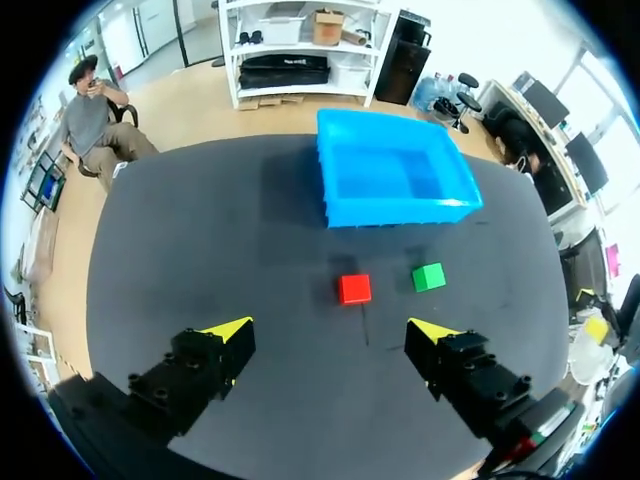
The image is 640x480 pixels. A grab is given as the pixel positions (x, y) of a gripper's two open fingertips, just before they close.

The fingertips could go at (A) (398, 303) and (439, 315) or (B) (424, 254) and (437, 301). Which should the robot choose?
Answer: B

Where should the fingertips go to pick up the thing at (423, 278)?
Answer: [[416, 251], [433, 306]]

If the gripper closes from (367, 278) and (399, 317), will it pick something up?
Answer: No

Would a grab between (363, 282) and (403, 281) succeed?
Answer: No

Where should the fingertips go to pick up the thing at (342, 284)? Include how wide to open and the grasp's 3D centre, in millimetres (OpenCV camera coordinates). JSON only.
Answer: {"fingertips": [[329, 292], [373, 290]], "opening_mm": 53, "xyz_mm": [26, 54, 239]}

